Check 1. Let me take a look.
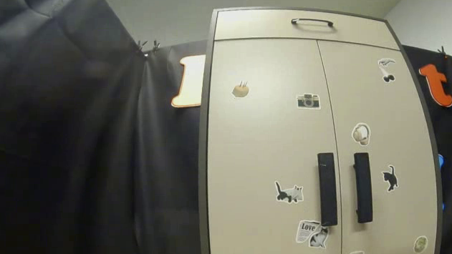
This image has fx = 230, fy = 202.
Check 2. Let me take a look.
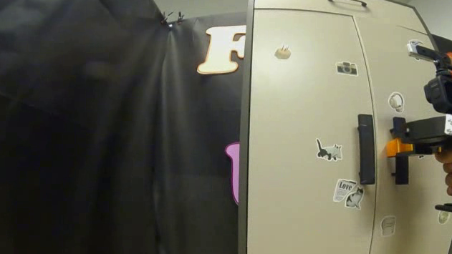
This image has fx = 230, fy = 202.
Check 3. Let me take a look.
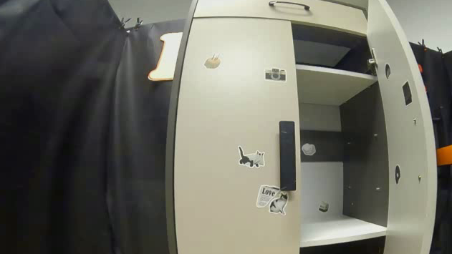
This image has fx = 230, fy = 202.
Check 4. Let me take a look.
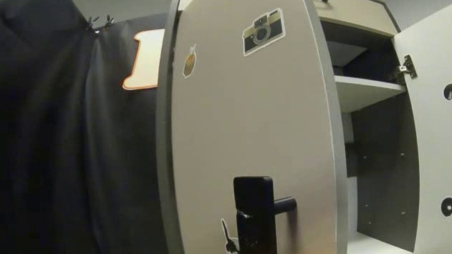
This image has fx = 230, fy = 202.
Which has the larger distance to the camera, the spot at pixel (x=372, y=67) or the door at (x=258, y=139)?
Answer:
The spot at pixel (x=372, y=67).
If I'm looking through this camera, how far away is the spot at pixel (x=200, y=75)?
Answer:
249 mm.
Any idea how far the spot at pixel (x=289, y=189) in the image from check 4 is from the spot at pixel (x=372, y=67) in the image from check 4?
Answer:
561 mm.
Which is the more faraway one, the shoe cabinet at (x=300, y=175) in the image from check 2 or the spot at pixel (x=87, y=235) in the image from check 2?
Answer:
The spot at pixel (x=87, y=235) in the image from check 2.
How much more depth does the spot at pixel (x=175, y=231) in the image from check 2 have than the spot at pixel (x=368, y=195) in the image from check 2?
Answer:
458 mm.
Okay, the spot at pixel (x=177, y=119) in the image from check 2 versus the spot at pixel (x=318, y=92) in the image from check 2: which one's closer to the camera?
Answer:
The spot at pixel (x=318, y=92) in the image from check 2.
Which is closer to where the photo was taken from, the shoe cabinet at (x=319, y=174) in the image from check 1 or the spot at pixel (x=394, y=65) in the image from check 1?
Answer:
The shoe cabinet at (x=319, y=174) in the image from check 1.
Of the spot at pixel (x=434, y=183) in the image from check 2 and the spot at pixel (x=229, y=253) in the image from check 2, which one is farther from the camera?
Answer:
The spot at pixel (x=229, y=253) in the image from check 2.
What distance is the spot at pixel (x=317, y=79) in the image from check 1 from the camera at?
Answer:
448 mm.
